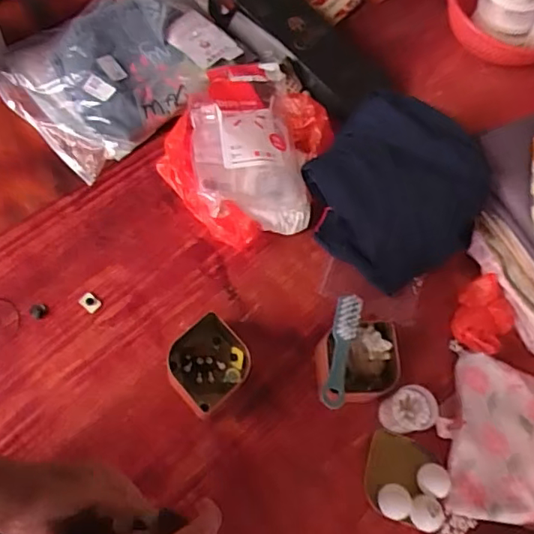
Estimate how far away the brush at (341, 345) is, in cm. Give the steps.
Opposite edges: (352, 295), (329, 409)
Real size across the line of sight ≈ 15.1 cm
Size in pixels = √((352 − 329)² + (409 − 295)²) = 116 px
Focal length ≈ 560 px
Distance from the camera = focal length × real size / size in pixels = 560 × 15.1 / 116 = 72.9 cm
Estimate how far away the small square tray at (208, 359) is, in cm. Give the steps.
Opposite edges: (177, 392), (237, 335)
Real size across the line of sight ≈ 11.2 cm
Size in pixels = √((237 − 177)² + (392 − 335)²) = 83 px
Distance from the camera = focal length × real size / size in pixels = 560 × 11.2 / 83 = 75.6 cm
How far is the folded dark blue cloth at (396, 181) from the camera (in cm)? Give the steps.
Opposite edges: (461, 124), (337, 259)
Real size across the line of sight ≈ 26.7 cm
Size in pixels = √((461 − 337)² + (259 − 124)²) = 183 px
Distance from the camera = focal length × real size / size in pixels = 560 × 26.7 / 183 = 81.7 cm
